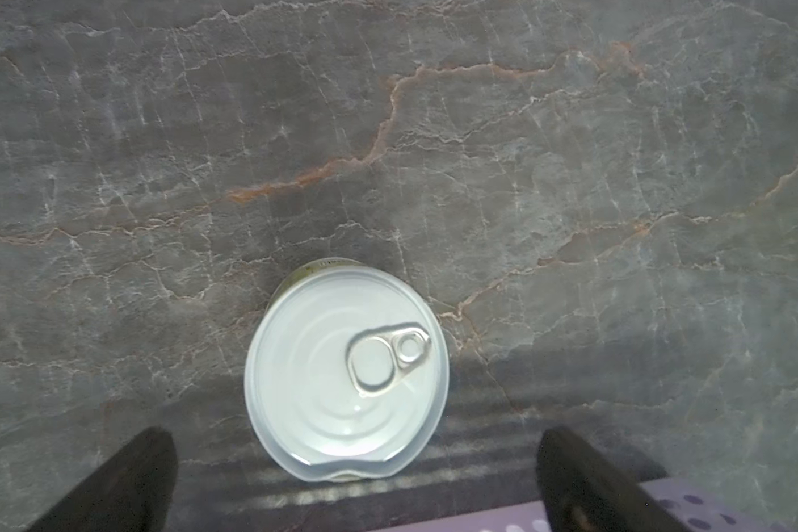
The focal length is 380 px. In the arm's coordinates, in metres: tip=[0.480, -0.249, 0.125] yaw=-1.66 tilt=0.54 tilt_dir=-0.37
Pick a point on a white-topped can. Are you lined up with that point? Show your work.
White-topped can: pixel (347, 356)
Where the gripper would land: (329, 384)
Gap right in the picture ≈ 0.006 m
Gap up in the picture ≈ 0.009 m
Picture right, in the arm's axes = (cos(yaw), sin(yaw)) = (cos(-1.66), sin(-1.66)) = (-0.089, -0.996)
Picture up, in the arm's axes = (-sin(yaw), cos(yaw)) = (0.996, -0.089)
Move = gap right × picture right + gap up × picture up = 0.006 × (-0.089, -0.996) + 0.009 × (0.996, -0.089) = (0.008, -0.007) m
Goal = tip + move = (0.480, -0.249) + (0.008, -0.007) = (0.488, -0.256) m
Distance to move = √(0.008² + (-0.007)²) = 0.011 m
Lined up (within 0.02 m)? 0.011 < 0.02, so yes
